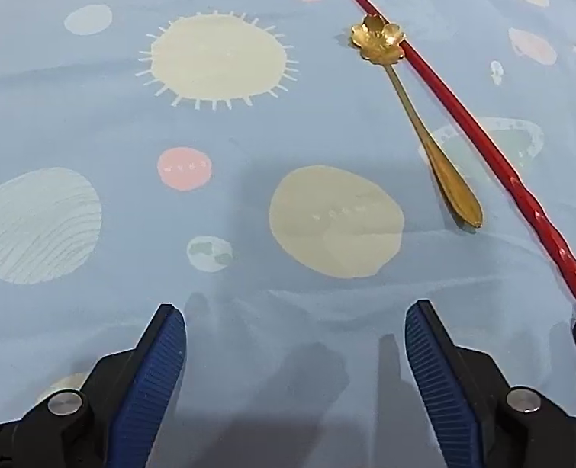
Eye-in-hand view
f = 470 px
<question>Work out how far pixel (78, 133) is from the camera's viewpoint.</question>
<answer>16.4 centimeters</answer>
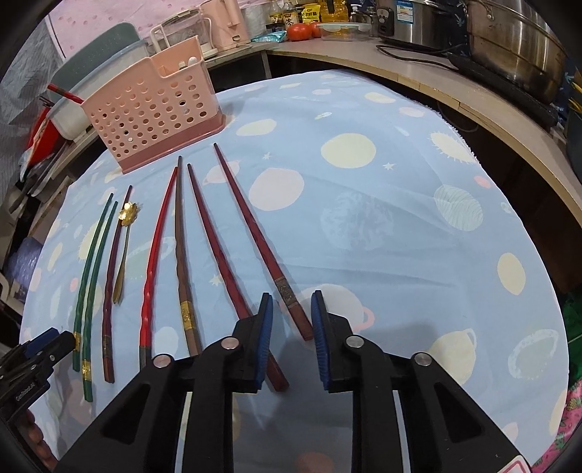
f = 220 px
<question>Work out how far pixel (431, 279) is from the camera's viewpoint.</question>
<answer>12.0 centimeters</answer>
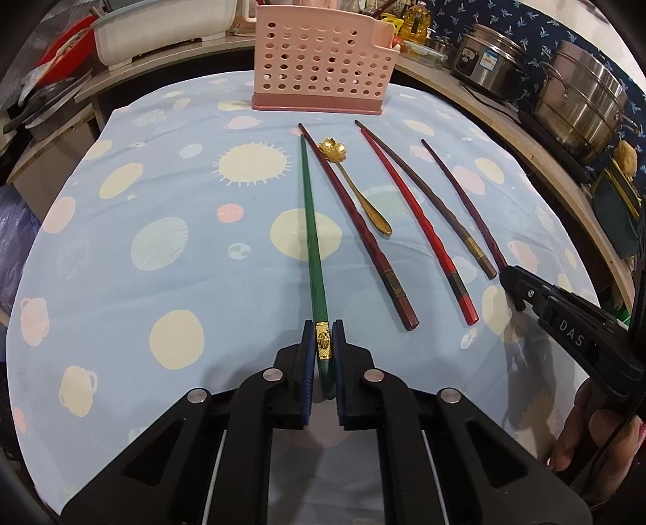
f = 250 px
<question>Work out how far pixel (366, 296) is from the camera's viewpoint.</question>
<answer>14.7 centimeters</answer>
